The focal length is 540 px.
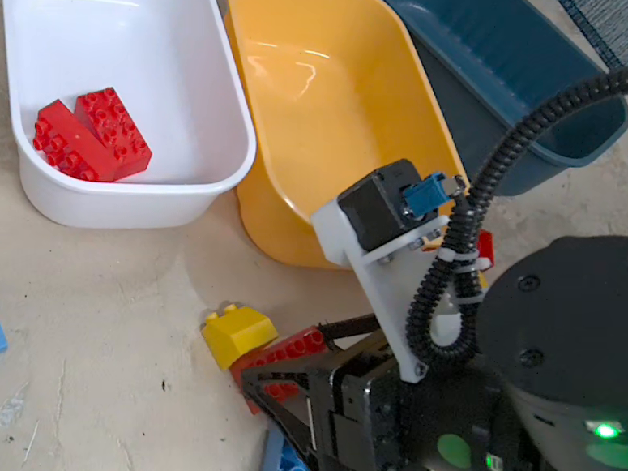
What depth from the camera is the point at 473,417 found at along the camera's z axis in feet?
0.89

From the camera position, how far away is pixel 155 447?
12.23 inches

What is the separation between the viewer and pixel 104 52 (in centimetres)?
43.9

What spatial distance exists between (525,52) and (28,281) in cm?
54.2

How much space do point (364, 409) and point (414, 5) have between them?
1.689 feet

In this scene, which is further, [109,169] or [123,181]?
[123,181]

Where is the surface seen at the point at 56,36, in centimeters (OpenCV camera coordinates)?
(-20.9, -15.8, 42.1)

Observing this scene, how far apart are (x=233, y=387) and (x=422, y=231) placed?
0.521 feet

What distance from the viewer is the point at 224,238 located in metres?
0.41

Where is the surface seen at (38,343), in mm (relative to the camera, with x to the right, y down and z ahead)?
(-165, 61, 299)

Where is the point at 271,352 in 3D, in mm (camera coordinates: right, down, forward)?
(-29, 70, 359)

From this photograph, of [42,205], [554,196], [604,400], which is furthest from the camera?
[554,196]

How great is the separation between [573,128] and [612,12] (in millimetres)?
310

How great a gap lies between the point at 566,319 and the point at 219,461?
20.8 centimetres

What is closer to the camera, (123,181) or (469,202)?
(469,202)

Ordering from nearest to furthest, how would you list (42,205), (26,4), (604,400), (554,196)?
1. (604,400)
2. (42,205)
3. (26,4)
4. (554,196)

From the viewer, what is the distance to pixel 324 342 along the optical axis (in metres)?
0.38

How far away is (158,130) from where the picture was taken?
0.43 m

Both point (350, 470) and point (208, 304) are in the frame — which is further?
point (208, 304)

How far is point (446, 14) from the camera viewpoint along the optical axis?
682 mm

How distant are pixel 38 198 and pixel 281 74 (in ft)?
0.91

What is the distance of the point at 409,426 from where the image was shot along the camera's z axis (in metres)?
0.29

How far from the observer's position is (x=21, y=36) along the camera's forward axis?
0.40m
